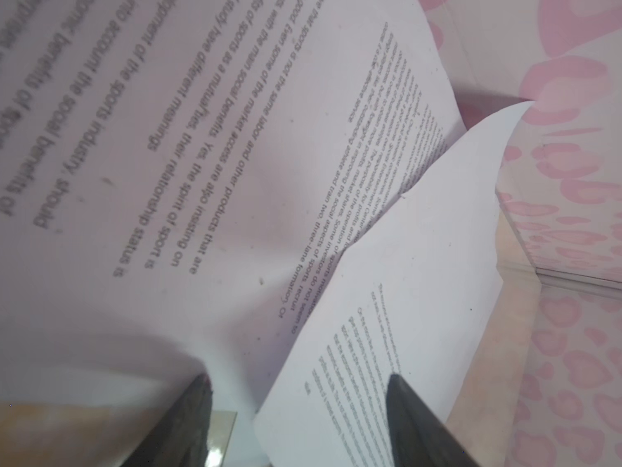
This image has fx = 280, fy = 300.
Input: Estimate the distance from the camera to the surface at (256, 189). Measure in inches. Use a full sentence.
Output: The depth of the surface at (256, 189) is 4.0 in.
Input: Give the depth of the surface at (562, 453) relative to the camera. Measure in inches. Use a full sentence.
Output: The surface at (562, 453) has a depth from the camera of 24.8 in.
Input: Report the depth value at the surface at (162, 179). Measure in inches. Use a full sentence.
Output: The camera sees the surface at (162, 179) at a depth of 3.1 in.
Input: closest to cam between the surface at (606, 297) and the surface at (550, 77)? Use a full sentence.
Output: Of the surface at (606, 297) and the surface at (550, 77), the shallower in depth is the surface at (550, 77).
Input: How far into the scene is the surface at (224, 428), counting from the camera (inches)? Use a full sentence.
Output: The camera is separated from the surface at (224, 428) by 4.2 in.
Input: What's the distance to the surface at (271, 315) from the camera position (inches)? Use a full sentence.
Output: From the lens, the surface at (271, 315) is about 4.5 in away.
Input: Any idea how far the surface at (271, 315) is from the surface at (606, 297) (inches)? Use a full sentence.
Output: In the real scene, the surface at (271, 315) and the surface at (606, 297) are separated by 33.7 in, point to point.
